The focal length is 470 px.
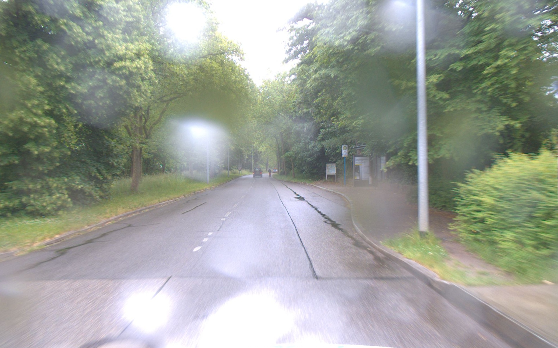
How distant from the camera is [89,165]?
17849 mm

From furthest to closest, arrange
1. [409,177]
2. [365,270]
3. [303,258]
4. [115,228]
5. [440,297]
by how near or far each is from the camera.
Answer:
[409,177], [115,228], [303,258], [365,270], [440,297]

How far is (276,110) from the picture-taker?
6380cm

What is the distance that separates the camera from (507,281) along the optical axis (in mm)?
5575

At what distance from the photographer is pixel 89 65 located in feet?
53.7

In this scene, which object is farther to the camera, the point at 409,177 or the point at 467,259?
the point at 409,177

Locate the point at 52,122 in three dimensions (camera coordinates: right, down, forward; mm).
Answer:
(-7309, -1470, 14828)

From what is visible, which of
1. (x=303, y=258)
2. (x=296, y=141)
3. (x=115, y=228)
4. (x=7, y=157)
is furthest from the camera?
(x=296, y=141)

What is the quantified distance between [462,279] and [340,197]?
19.8 metres

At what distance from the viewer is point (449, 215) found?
14.6 metres

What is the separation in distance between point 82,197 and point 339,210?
9829mm

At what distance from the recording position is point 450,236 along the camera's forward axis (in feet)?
34.4

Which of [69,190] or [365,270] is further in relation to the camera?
[69,190]

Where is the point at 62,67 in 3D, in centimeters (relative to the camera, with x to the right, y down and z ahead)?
(-733, -329, 1556)

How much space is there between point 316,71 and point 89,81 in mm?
8021

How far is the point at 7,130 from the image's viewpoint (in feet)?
45.8

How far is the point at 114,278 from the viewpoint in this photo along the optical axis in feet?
22.8

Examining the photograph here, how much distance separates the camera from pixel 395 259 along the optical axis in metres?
8.19

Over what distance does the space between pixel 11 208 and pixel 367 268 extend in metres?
11.9

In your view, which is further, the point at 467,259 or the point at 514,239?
the point at 467,259

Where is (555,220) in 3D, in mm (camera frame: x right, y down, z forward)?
(3562, 619, 6139)

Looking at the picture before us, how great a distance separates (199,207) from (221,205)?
4.05 feet

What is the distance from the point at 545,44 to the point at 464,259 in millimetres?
5510
